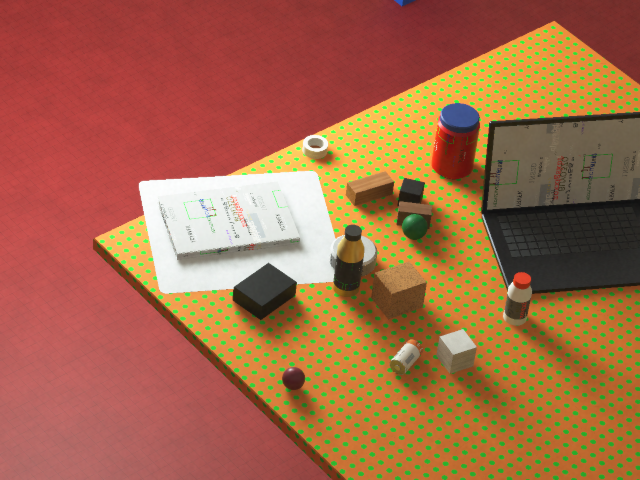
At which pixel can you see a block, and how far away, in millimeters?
(413, 209), 4427 millimeters

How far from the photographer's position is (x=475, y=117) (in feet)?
14.724

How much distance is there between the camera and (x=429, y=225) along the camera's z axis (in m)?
4.437

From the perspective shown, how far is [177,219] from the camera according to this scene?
4382 mm

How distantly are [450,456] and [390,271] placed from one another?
394mm

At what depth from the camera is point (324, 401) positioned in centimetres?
410.0

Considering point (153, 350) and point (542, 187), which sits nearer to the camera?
point (542, 187)

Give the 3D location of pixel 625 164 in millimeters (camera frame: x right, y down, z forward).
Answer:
(570, -141, 4477)

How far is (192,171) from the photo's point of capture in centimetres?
558.7

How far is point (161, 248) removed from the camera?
14.252 ft

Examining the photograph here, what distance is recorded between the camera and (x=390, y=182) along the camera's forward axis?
14.702ft

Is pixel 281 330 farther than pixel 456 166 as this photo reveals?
No

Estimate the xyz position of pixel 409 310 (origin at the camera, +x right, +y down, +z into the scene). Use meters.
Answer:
(0.159, 0.125, 4.274)

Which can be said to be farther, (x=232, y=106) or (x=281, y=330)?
(x=232, y=106)

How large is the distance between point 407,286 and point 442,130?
1.270ft

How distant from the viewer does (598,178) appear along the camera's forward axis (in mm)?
4481

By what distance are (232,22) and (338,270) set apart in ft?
6.131
